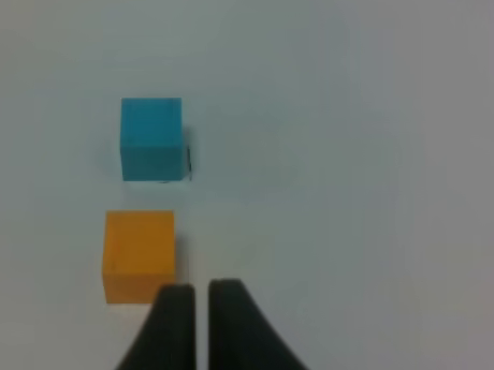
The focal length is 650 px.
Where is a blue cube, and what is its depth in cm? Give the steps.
Position in the image: (151, 137)
Endpoints: (152, 99), (152, 180)
Apparent span = 180 - 99 = 81 px
True span ≈ 5.5 cm
Depth = focal length × true span / apparent span = 650 × 5.5 / 81 = 44.1 cm
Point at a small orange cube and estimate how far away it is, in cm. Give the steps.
Position in the image: (140, 237)
Endpoints: (138, 211), (138, 302)
Apparent span = 302 - 211 = 91 px
True span ≈ 5.3 cm
Depth = focal length × true span / apparent span = 650 × 5.3 / 91 = 37.9 cm
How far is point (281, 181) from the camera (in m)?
0.445
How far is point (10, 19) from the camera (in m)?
0.542
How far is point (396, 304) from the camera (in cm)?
39.0
